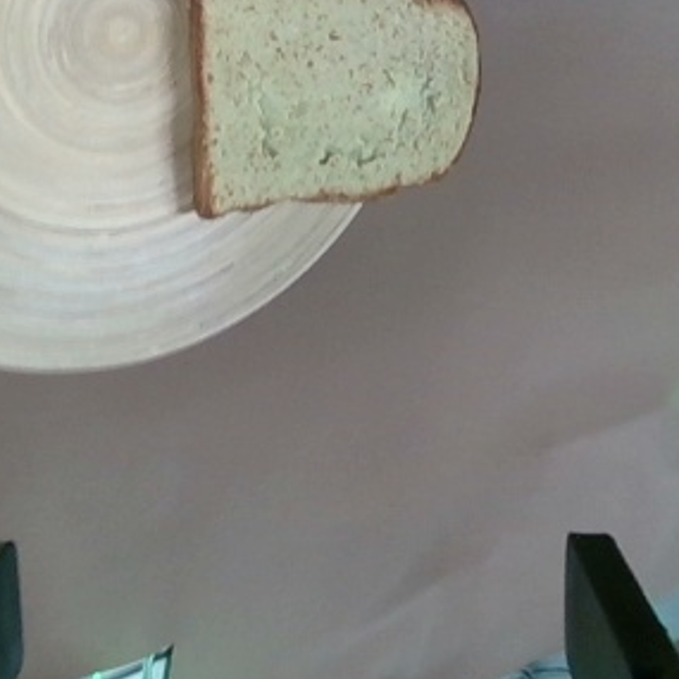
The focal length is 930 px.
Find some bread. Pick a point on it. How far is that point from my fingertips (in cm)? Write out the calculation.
Where the fingertips would meet: pixel (297, 555), depth ≈ 16.4 cm
Bread: pixel (334, 82), depth ≈ 44.0 cm
Forward = object depth - fingertip depth = 44.0 - 16.4 = 27.6 cm
Right of the fingertips ≈ 0.1 cm
Down from the fingertips ≈ -12.1 cm
Distance = sqrt(forward^2 + right^2 + down^2) = sqrt(27.6^2 + 0.1^2 + (-12.1)^2) = 30.1 cm
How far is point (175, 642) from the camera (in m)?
0.615
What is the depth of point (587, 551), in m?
0.139
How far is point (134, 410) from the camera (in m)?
0.516
